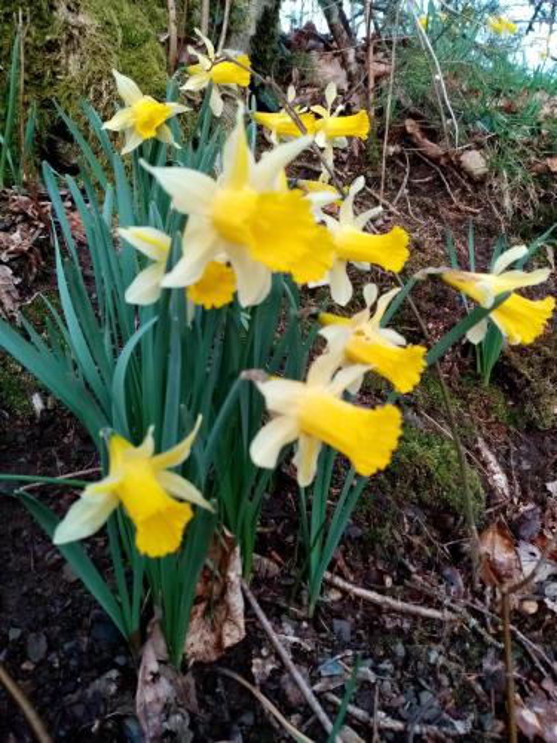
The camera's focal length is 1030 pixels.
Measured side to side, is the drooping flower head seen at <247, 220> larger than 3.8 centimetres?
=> yes
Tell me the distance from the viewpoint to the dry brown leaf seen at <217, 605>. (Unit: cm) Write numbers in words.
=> forty-seven centimetres
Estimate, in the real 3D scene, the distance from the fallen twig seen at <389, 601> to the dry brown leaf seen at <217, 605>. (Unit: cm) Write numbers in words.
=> ten centimetres
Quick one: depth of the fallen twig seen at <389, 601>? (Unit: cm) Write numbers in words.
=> fifty-two centimetres
